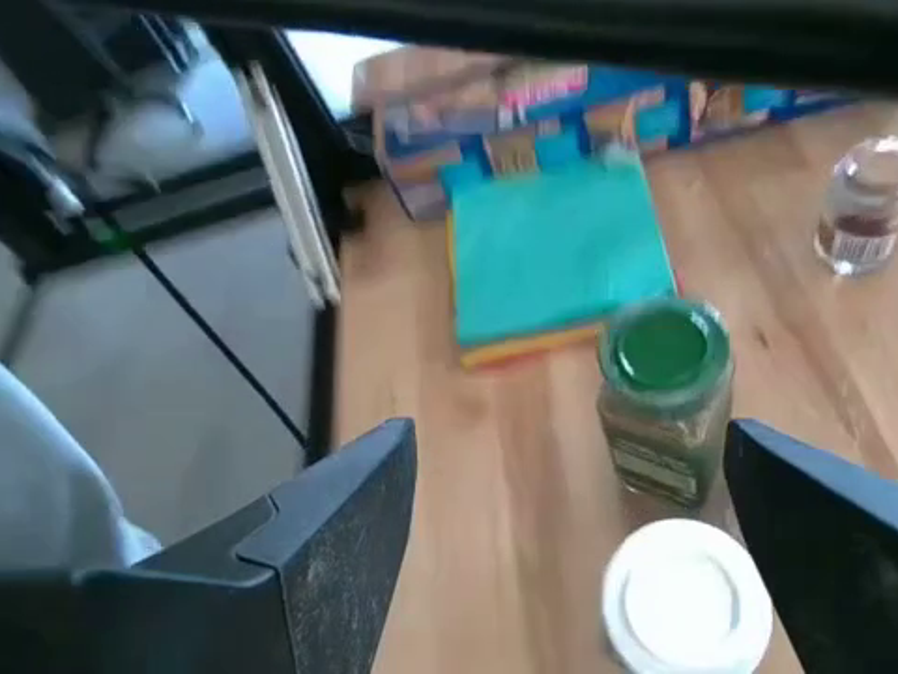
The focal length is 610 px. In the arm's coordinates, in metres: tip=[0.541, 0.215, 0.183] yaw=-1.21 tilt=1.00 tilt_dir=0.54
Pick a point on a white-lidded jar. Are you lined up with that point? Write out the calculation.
White-lidded jar: pixel (683, 594)
Going straight down, the gripper lands at: (628, 561)
Gap right in the image ≈ 0.014 m
Gap up in the image ≈ -0.009 m
Image right, in the arm's axes = (cos(yaw), sin(yaw)) = (cos(-1.21), sin(-1.21)) = (0.353, -0.936)
Image up, in the arm's axes = (-sin(yaw), cos(yaw)) = (0.936, 0.353)
Move = gap right × image right + gap up × image up = 0.014 × (0.353, -0.936) + (-0.009) × (0.936, 0.353) = (-0.003, -0.016) m
Target = tip + move = (0.541, 0.215) + (-0.003, -0.016) = (0.538, 0.199) m
Length of the move = √((-0.003)² + (-0.016)²) = 0.016 m
Lined up (within 0.02 m)? 0.016 < 0.02, so yes
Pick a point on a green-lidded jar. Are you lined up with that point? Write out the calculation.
Green-lidded jar: pixel (665, 399)
Going straight down, the gripper lands at: (628, 561)
Gap right in the image ≈ 0.017 m
Gap up in the image ≈ 0.050 m
Image right, in the arm's axes = (cos(yaw), sin(yaw)) = (cos(-1.21), sin(-1.21)) = (0.353, -0.936)
Image up, in the arm's axes = (-sin(yaw), cos(yaw)) = (0.936, 0.353)
Move = gap right × image right + gap up × image up = 0.017 × (0.353, -0.936) + 0.050 × (0.936, 0.353) = (0.053, 0.002) m
Target = tip + move = (0.541, 0.215) + (0.053, 0.002) = (0.594, 0.217) m
Length of the move = √(0.053² + 0.002²) = 0.053 m
Lined up (within 0.02 m)? 0.053 ≥ 0.02, so no
